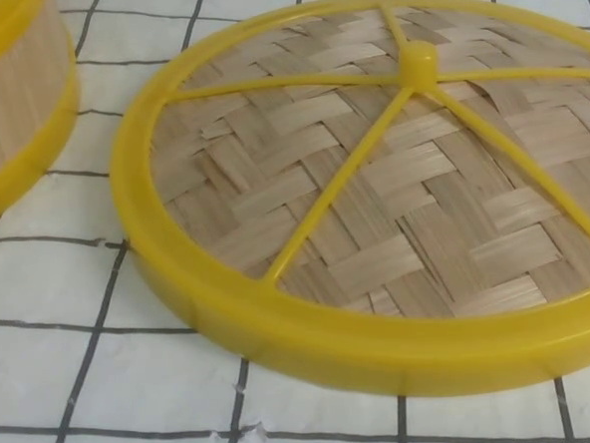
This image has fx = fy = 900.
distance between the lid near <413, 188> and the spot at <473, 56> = 8.4 cm.
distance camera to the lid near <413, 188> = 30.6 cm.
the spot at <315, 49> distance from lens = 37.5 cm.
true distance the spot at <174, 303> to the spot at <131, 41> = 18.4 cm.
